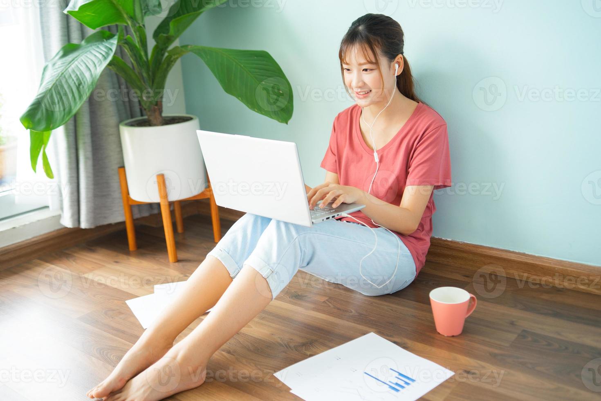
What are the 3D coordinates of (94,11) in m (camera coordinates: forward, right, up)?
(1.83, -0.67, 0.62)

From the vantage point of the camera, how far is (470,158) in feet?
5.95

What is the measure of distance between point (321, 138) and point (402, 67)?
0.57m

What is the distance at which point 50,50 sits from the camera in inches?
83.1

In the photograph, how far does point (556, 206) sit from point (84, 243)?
1849 millimetres

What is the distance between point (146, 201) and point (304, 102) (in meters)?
0.72

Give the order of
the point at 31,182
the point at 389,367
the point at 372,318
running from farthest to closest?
the point at 31,182 > the point at 372,318 > the point at 389,367

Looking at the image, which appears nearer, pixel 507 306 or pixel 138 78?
pixel 507 306

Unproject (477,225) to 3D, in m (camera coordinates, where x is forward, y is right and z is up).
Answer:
(1.87, 0.59, -0.08)

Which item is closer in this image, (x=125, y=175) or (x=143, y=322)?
(x=143, y=322)

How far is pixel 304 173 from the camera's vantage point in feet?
7.36

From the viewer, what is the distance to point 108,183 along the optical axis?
7.64 feet

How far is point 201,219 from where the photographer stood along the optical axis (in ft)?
8.52

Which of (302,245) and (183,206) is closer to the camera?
(302,245)

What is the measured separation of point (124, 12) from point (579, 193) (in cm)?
156

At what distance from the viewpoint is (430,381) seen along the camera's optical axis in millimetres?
1294

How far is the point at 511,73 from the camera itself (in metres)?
1.67

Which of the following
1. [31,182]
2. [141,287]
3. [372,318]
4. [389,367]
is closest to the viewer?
[389,367]

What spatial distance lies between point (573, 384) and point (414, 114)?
84cm

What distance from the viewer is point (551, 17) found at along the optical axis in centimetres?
156

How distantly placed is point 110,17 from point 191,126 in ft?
1.56

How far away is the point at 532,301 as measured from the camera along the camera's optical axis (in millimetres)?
1668

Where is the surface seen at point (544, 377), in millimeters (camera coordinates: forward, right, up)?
(1296, 565, -410)
